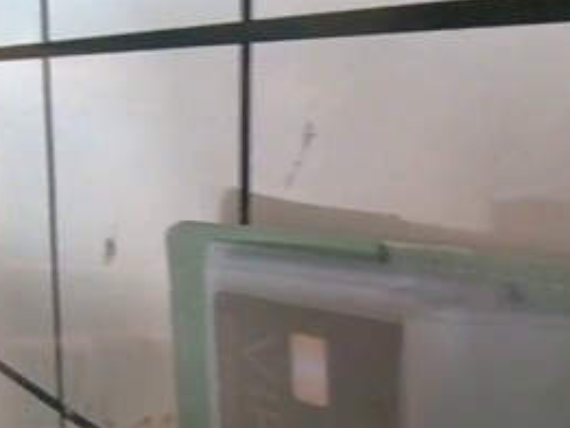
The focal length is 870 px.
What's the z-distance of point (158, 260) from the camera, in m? about 0.202 meters
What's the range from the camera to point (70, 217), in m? about 0.244 meters
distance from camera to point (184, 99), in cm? about 18.8 centimeters
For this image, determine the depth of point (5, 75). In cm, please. about 27.7 centimeters
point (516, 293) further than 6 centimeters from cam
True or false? true
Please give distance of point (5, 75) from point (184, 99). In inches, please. about 4.3 inches
